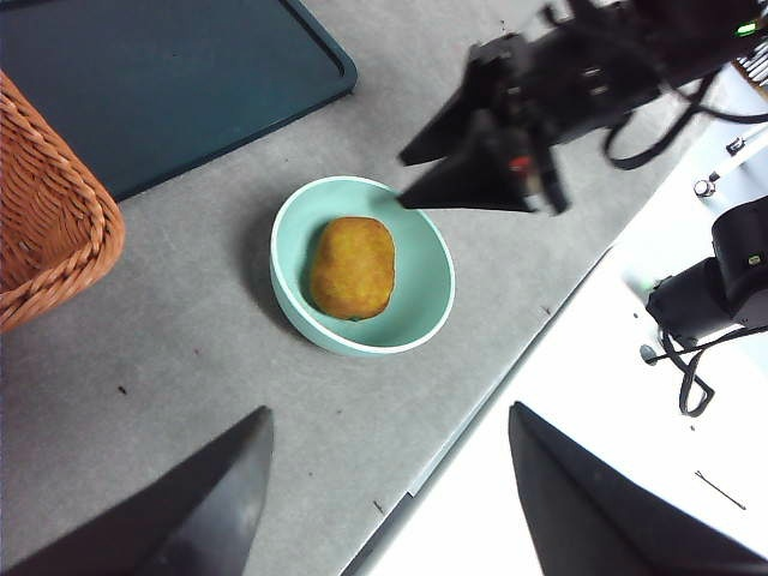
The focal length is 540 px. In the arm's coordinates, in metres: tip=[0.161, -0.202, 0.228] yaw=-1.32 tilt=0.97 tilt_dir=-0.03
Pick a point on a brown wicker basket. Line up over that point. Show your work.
Brown wicker basket: pixel (63, 228)
Going straight down, the gripper lands at: (244, 539)
Gap right in the image ≈ -0.116 m
Gap up in the image ≈ 0.130 m
Image right, in the arm's axes = (cos(yaw), sin(yaw)) = (cos(-1.32), sin(-1.32)) = (0.248, -0.969)
Image up, in the arm's axes = (-sin(yaw), cos(yaw)) = (0.969, 0.248)
Move = gap right × image right + gap up × image up = -0.116 × (0.248, -0.969) + 0.130 × (0.969, 0.248) = (0.097, 0.145) m
Goal = tip + move = (0.161, -0.202) + (0.097, 0.145) = (0.258, -0.057) m
Distance to move = √(0.097² + 0.145²) = 0.174 m
Lined up already (within 0.02 m)? 0.174 ≥ 0.02, so no
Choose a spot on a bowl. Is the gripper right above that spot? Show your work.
Bowl: pixel (417, 312)
Going straight down, the gripper lands at: (244, 539)
Gap right in the image ≈ 0.087 m
Gap up in the image ≈ 0.137 m
Image right, in the arm's axes = (cos(yaw), sin(yaw)) = (cos(-1.32), sin(-1.32)) = (0.248, -0.969)
Image up, in the arm's axes = (-sin(yaw), cos(yaw)) = (0.969, 0.248)
Move = gap right × image right + gap up × image up = 0.087 × (0.248, -0.969) + 0.137 × (0.969, 0.248) = (0.154, -0.050) m
Goal = tip + move = (0.161, -0.202) + (0.154, -0.050) = (0.315, -0.252) m
Distance to move = √(0.154² + (-0.050)²) = 0.162 m
Lined up (within 0.02 m)? 0.162 ≥ 0.02, so no
